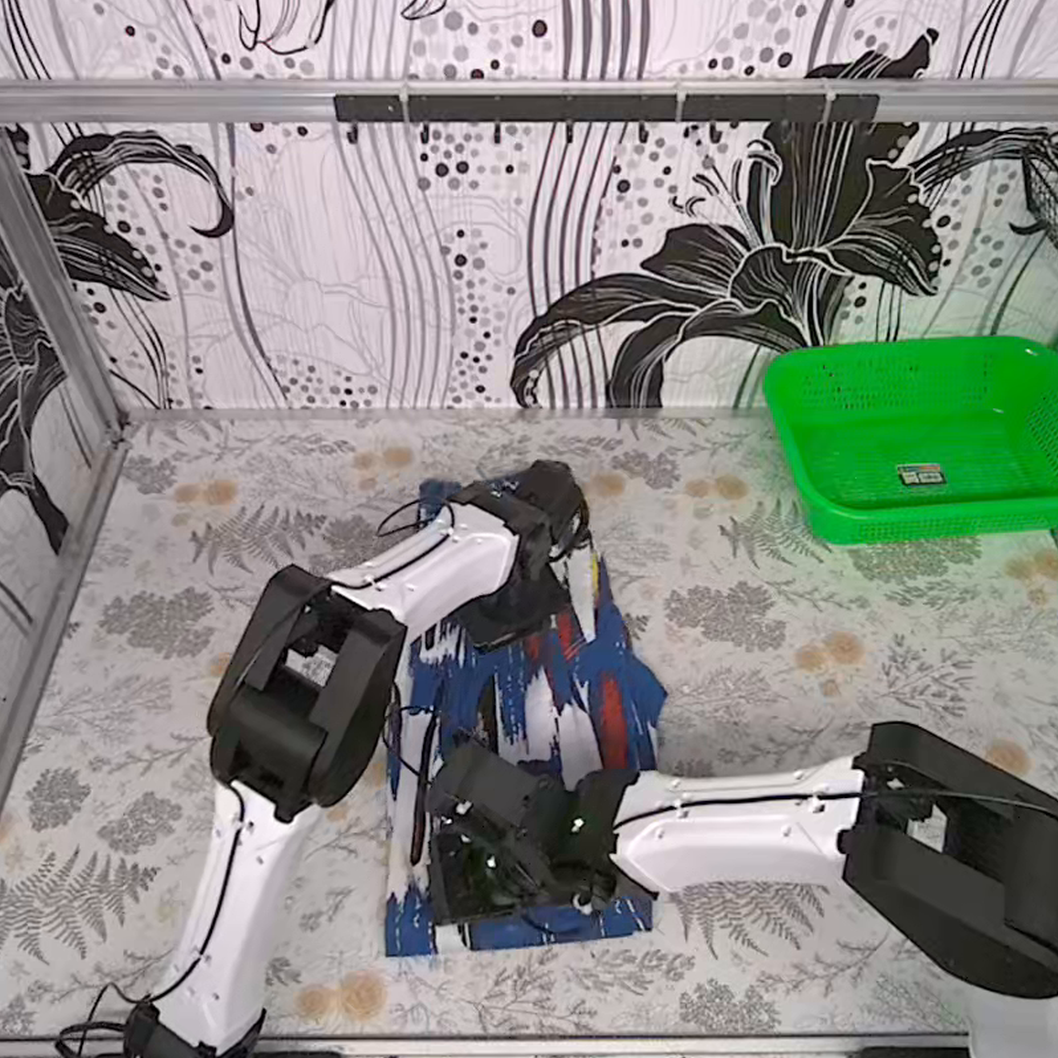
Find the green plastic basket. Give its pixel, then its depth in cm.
(875, 450), 118.5 cm
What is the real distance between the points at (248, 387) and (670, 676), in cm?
64.7
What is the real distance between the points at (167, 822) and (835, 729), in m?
0.652
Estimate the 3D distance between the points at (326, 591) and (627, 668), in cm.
43.8
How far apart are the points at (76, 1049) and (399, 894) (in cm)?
27.4
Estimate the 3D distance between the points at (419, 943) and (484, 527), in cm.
36.6
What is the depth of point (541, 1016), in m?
0.800
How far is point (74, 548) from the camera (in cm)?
116.5
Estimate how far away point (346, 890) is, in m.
0.865
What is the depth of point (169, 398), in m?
1.260
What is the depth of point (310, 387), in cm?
124.7
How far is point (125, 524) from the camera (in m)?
1.140
